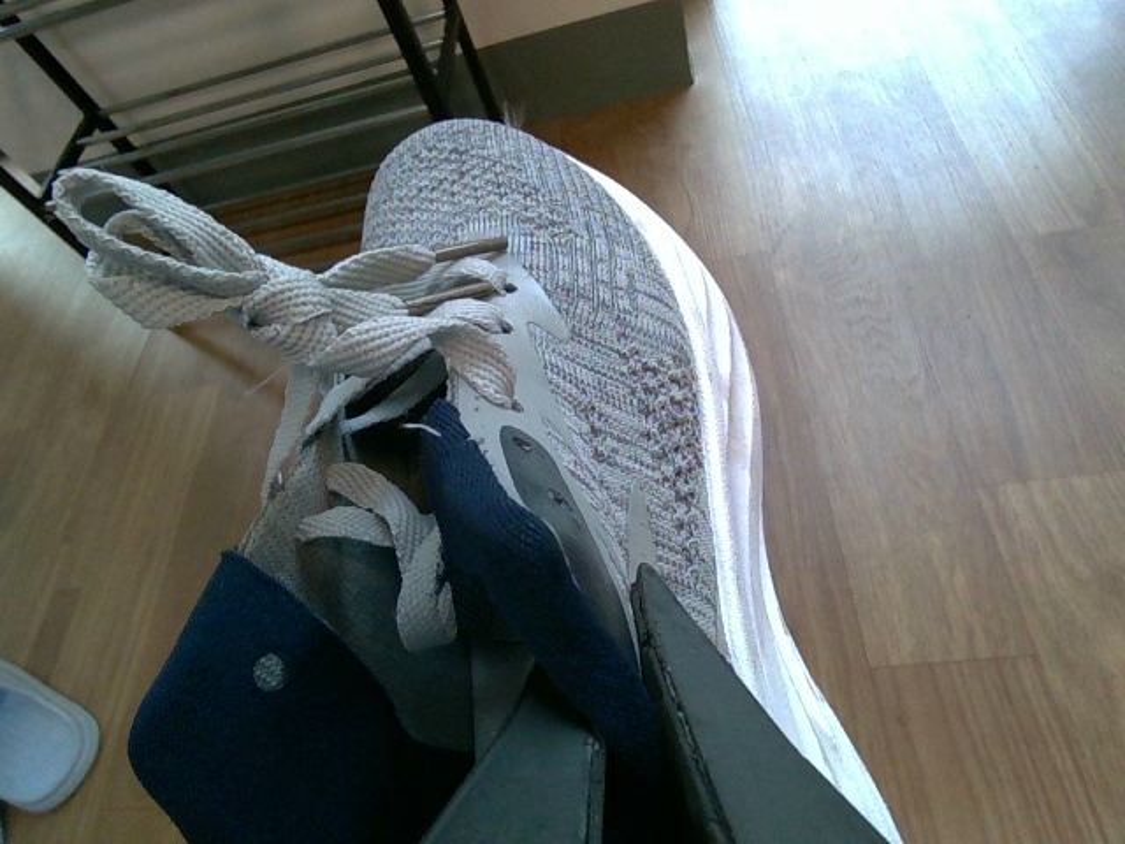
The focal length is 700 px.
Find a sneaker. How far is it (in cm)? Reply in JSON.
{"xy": [524, 343], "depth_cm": 12.4}
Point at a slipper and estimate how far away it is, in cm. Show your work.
Pixel: (44, 721)
Edge pixels: (49, 690), (49, 809)
Size in pixels = 809 - 690 = 119 px
True size ≈ 11.1 cm
Depth = focal length * true size / size in pixels = 700 * 11.1 / 119 = 65.3 cm
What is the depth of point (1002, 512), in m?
0.552
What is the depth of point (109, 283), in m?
0.094
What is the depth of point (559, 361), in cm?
14.0
